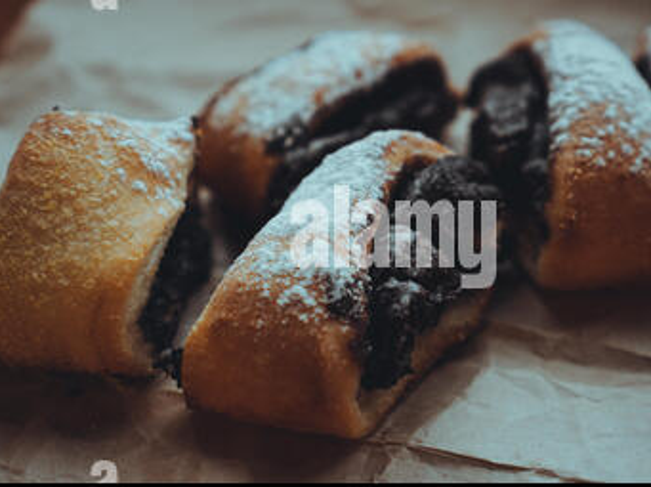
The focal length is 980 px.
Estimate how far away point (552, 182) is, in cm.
20.2
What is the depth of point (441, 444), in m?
0.18
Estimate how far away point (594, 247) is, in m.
0.20
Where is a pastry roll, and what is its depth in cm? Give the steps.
Location: (338, 302)
Edge pixels: (235, 417), (461, 157)
Size in the image = sqrt((461 - 235)**2 + (417 - 157)**2) = 344 px
Real size ~ 6.3 cm
Distance = focal length * real size / size in the image = 980 * 6.3 / 344 = 17.9 cm
